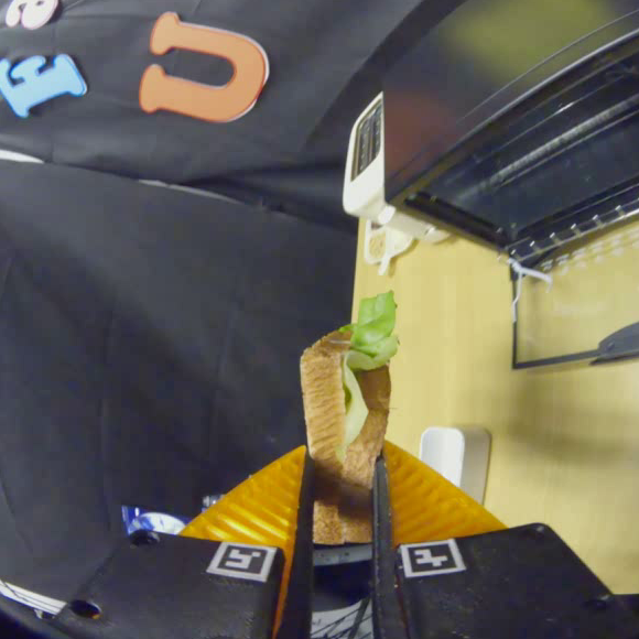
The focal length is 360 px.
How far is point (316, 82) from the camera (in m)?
0.546
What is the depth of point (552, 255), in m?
0.355
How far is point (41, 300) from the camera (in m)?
0.655
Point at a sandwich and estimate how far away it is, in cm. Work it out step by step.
Location: (355, 408)
Endpoints: (305, 418), (387, 418)
Span in pixels = 387 - 305 = 82 px
True span: about 3.1 cm
Distance from the camera = focal length * true span / span in pixels = 360 * 3.1 / 82 = 13.6 cm
